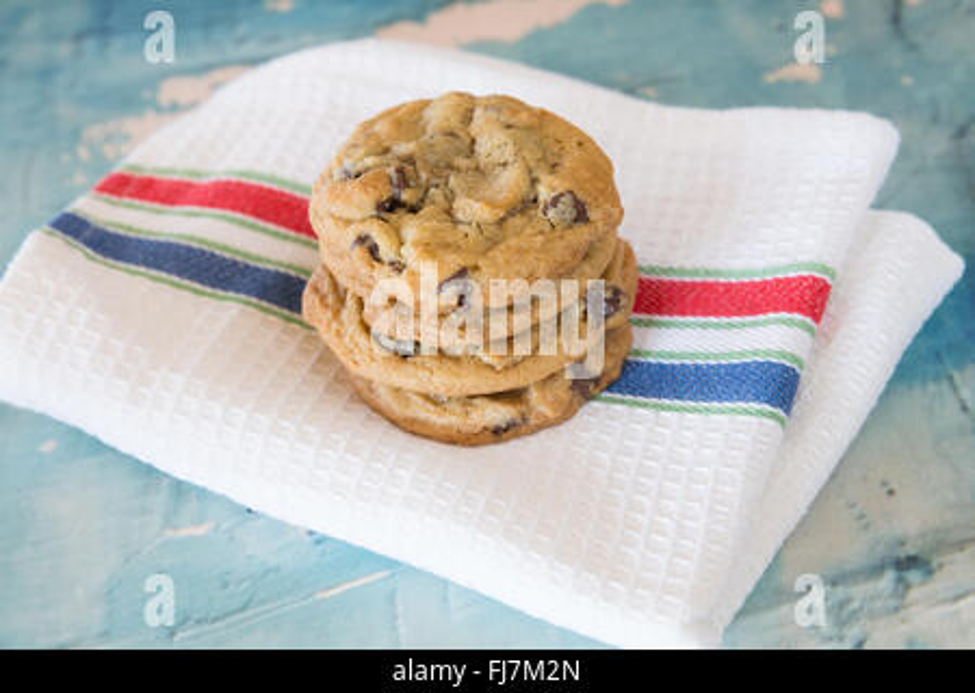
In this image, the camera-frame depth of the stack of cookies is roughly 391 mm.
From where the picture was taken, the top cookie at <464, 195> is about 405 mm away.
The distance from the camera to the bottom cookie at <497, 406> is 412 mm.
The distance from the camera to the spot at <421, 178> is 410 mm.
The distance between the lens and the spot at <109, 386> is 420 mm.
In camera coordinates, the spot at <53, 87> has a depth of 576 mm.
